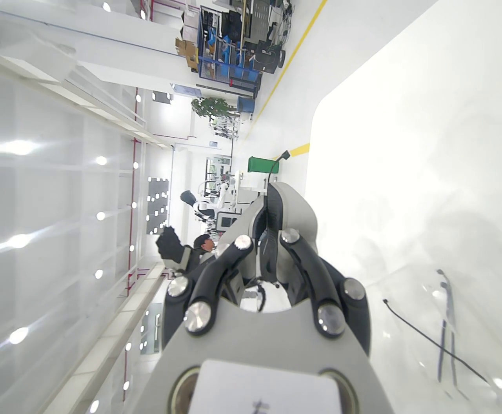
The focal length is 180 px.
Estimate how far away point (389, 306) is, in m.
0.220
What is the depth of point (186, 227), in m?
6.782
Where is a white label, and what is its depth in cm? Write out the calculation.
Position in the image: (261, 386)
Opposite edges: (195, 386), (337, 386)
Size in pixels = 337 - 195 = 142 px
True size ~ 3.5 cm
Distance from the camera = focal length * true size / size in pixels = 180 * 3.5 / 142 = 4.4 cm
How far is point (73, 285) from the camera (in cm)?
448.9
